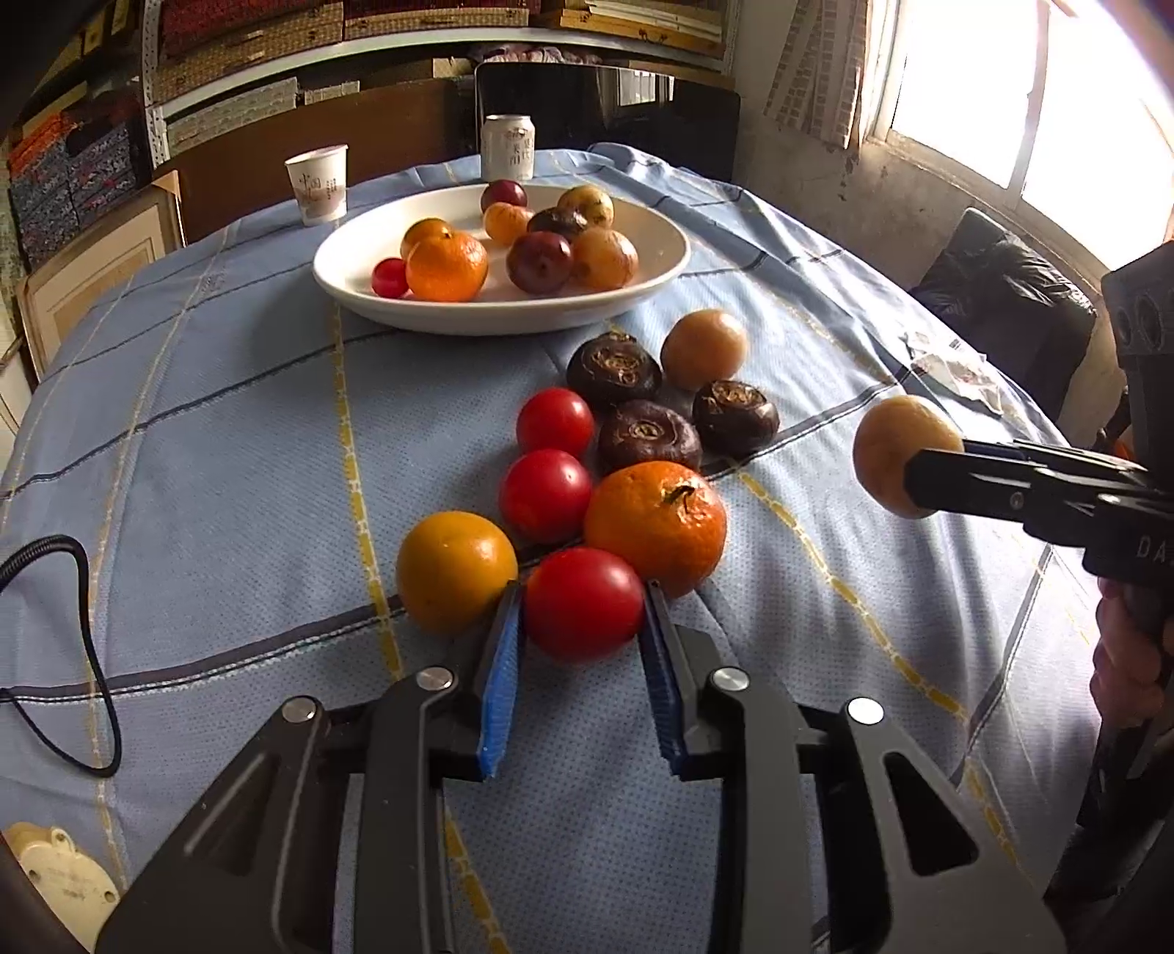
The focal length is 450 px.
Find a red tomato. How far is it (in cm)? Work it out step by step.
Position in the image: (584, 606)
Endpoints: (524, 604), (643, 604)
Size in pixels = 643 - 524 = 119 px
True size: about 2.9 cm
Depth = focal length * true size / size in pixels = 450 * 2.9 / 119 = 11.0 cm
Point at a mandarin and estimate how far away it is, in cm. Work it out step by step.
Position in the image: (655, 525)
Endpoints: (599, 483), (721, 557)
Size in pixels = sqrt((721 - 599)^2 + (557 - 483)^2) = 143 px
True size: about 4.4 cm
Depth = focal length * true size / size in pixels = 450 * 4.4 / 143 = 13.8 cm
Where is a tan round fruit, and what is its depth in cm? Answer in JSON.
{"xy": [703, 349], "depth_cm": 19.6}
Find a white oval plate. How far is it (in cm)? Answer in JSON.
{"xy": [500, 316], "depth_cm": 19.5}
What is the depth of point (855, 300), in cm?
33.3
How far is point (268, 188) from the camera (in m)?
0.79
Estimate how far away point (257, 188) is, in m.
0.77
